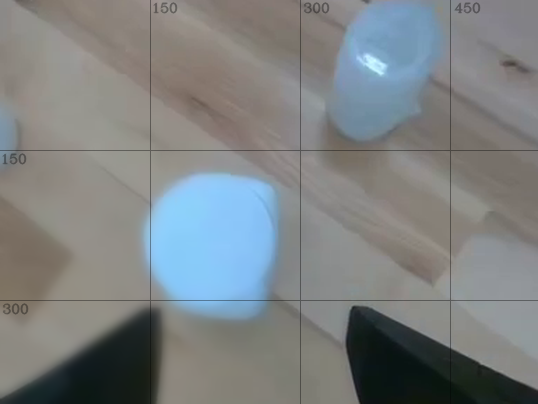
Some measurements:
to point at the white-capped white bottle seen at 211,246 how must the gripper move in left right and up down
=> left: 1.2 centimeters, up: 1.0 centimeters
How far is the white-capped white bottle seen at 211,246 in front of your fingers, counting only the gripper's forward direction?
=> 3.0 centimeters
